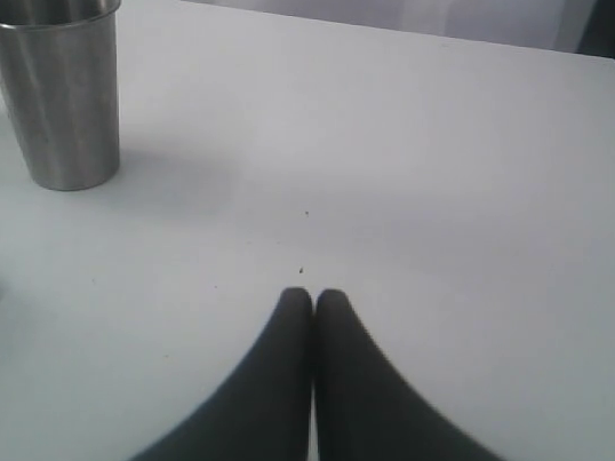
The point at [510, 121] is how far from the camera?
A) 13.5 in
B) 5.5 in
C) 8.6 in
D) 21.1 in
D
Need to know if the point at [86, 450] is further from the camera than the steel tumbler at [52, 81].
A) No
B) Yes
A
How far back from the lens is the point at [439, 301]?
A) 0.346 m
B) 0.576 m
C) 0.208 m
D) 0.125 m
A
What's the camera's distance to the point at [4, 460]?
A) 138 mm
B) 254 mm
B
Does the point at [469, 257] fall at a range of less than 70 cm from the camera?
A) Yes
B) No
A
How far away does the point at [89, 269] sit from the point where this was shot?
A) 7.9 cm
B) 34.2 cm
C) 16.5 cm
B
